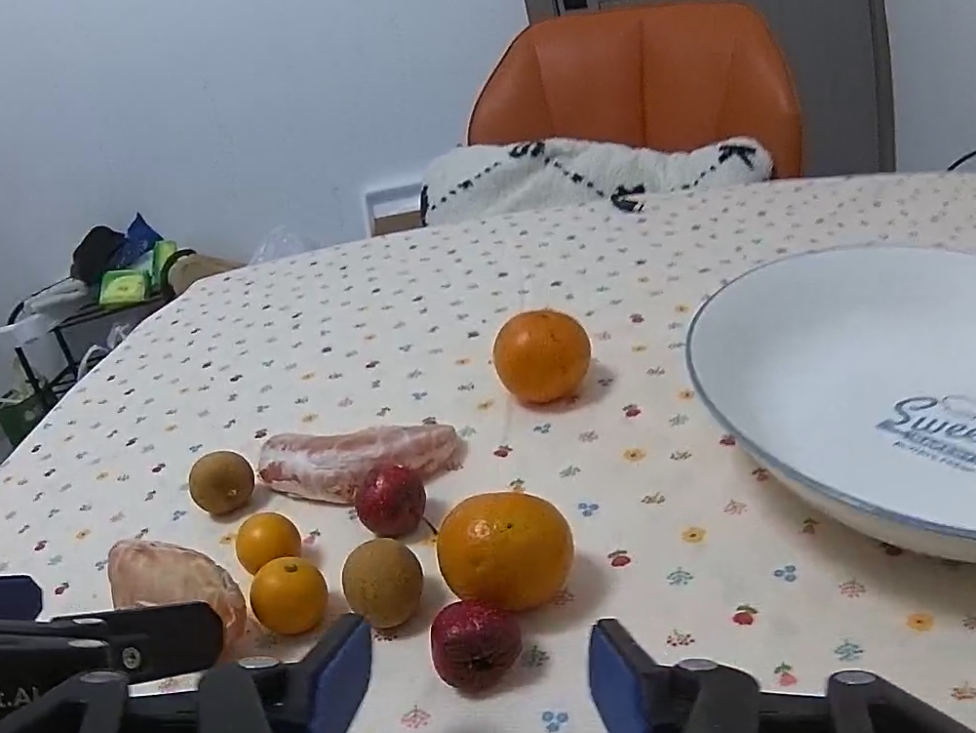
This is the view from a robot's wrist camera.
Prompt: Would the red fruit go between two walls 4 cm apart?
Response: Yes.

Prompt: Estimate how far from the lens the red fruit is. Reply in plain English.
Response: From the viewpoint of this photo, the red fruit is 18.6 cm away.

